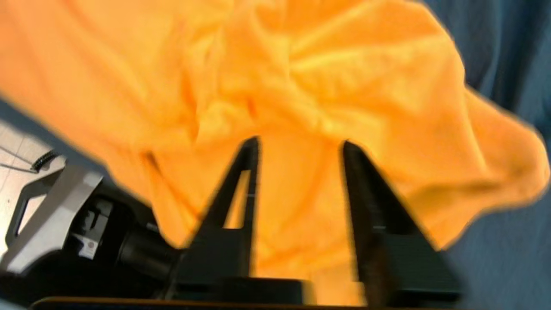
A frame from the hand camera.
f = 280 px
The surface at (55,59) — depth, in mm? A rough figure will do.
around 209 millimetres

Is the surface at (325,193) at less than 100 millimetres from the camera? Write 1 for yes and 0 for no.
0

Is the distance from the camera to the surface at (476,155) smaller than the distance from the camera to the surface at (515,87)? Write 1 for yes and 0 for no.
1

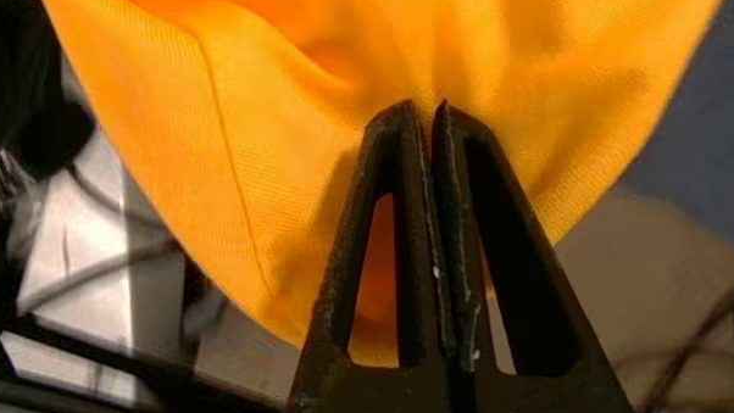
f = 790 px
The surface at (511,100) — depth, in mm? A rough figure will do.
around 120 millimetres

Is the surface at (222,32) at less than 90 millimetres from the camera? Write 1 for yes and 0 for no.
0

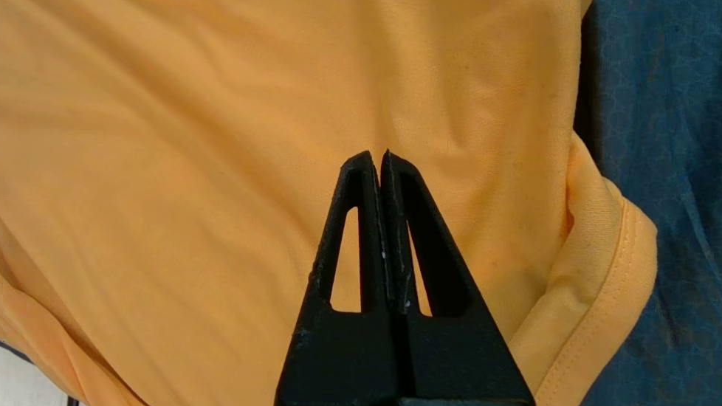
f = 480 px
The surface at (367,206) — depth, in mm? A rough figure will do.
around 104 millimetres

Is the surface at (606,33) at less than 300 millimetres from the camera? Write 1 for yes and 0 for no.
1

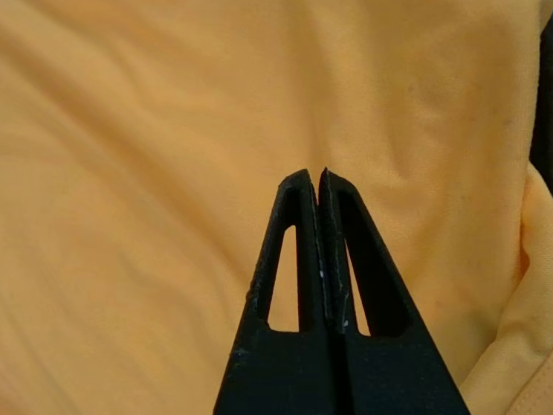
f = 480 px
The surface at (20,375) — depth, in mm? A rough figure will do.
around 239 millimetres

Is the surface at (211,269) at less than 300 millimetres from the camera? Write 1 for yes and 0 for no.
1

